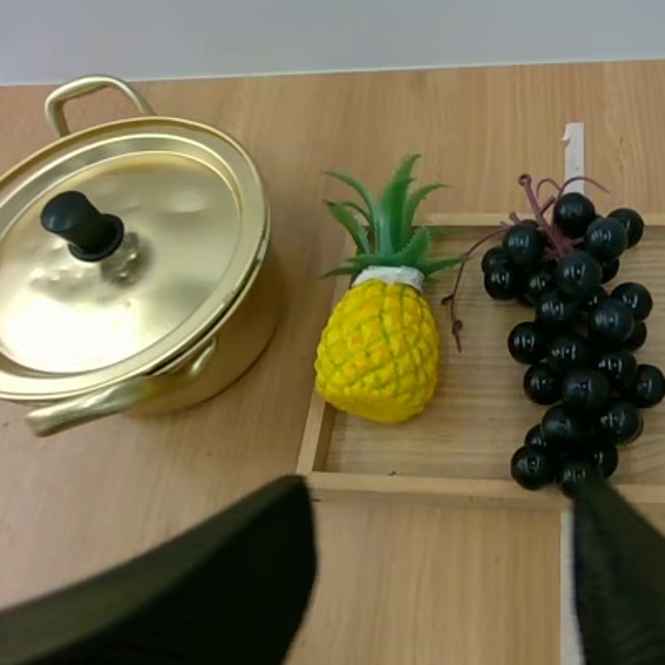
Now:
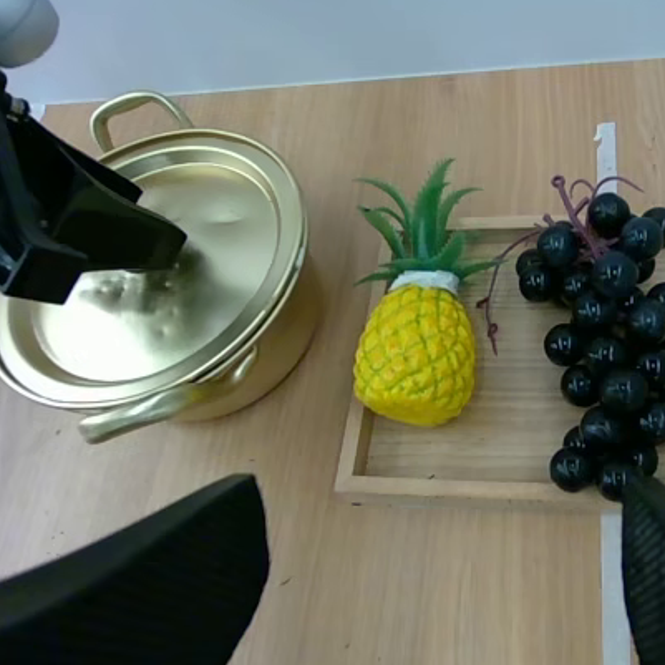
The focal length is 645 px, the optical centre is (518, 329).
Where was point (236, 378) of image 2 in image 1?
[194, 372]
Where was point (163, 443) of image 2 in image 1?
[117, 437]
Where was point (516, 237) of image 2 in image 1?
[482, 235]
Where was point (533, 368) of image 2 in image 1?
[496, 366]
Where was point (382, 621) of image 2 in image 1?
[339, 618]
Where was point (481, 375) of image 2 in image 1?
[445, 372]
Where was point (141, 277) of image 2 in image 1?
[96, 267]
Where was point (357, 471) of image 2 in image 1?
[317, 467]
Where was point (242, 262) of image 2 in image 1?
[202, 254]
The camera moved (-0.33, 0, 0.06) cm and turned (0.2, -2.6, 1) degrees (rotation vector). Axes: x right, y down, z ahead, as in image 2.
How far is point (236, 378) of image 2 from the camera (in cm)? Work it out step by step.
Same point in image 1: (194, 372)
Lens distortion: small
Without the rotation = (194, 372) rotated by (-0.2, 2.6, -1) degrees = (231, 379)
Shift in x = 231 - 236 = -5 px, too small to triangulate
Depth: about 30.6 cm
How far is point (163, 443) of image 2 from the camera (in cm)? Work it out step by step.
Same point in image 1: (117, 437)
Lens distortion: small
Without the rotation = (117, 437) rotated by (-0.2, 2.6, -1) degrees = (158, 443)
Shift in x = 158 - 163 = -5 px, too small to triangulate
Depth: about 36.0 cm
